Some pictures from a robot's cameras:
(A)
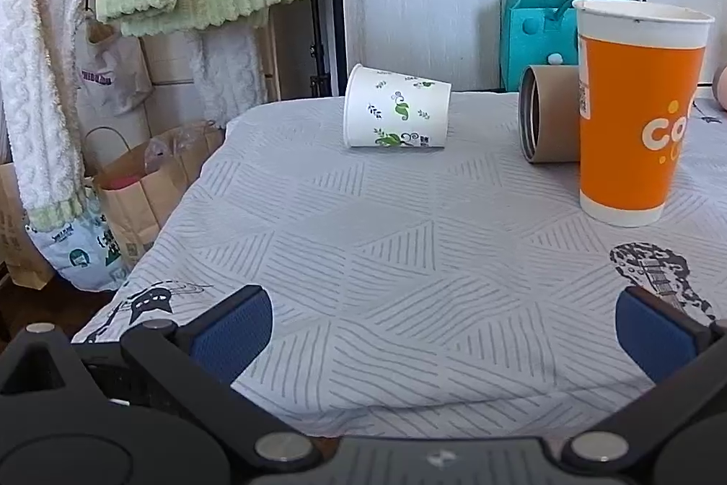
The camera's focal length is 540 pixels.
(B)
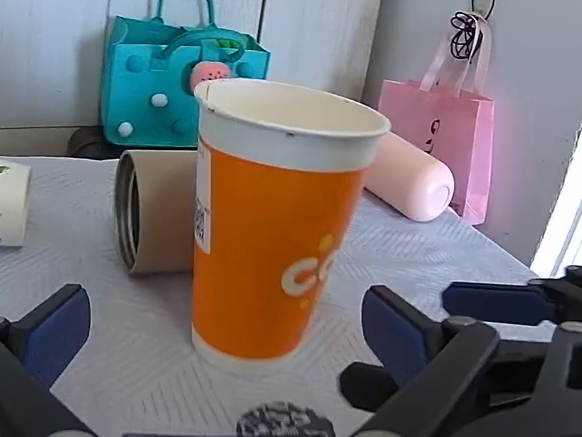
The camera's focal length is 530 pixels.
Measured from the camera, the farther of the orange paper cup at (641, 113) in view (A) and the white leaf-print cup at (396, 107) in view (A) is the white leaf-print cup.
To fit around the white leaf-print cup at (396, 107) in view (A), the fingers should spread 82 mm.
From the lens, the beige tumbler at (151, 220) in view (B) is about 290 mm away.
